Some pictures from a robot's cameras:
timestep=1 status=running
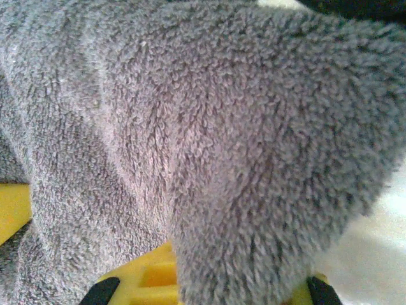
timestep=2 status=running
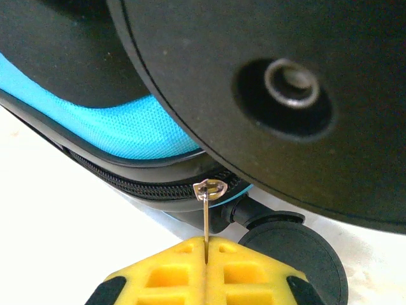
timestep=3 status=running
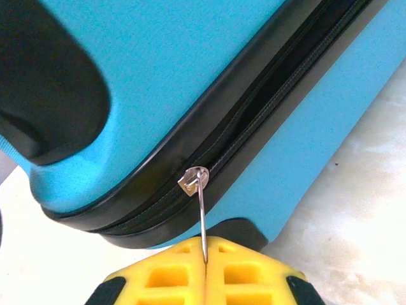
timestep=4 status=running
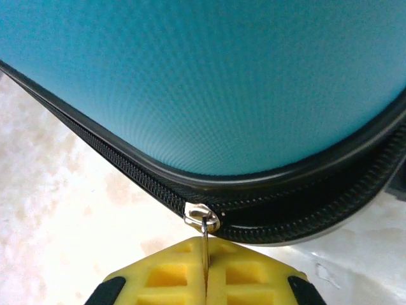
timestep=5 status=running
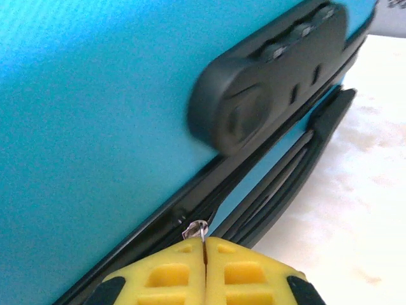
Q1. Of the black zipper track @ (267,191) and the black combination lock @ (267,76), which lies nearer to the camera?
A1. the black combination lock

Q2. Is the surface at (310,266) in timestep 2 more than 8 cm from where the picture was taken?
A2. yes

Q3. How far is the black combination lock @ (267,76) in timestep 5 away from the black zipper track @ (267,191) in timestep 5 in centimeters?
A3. 7.5 cm

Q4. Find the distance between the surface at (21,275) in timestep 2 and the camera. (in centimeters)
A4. 21.5 cm

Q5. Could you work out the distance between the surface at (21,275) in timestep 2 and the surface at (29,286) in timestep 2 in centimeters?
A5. 1.6 cm

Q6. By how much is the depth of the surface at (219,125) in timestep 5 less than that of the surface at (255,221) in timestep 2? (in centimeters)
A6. 7.8 cm

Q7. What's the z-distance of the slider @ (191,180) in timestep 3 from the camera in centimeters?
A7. 8.9 cm

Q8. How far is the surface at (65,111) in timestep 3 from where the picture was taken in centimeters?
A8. 6.9 cm

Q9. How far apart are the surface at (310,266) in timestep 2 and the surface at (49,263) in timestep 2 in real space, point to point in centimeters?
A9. 21.1 cm

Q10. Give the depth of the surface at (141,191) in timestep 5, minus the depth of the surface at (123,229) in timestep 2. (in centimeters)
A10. -14.1 cm

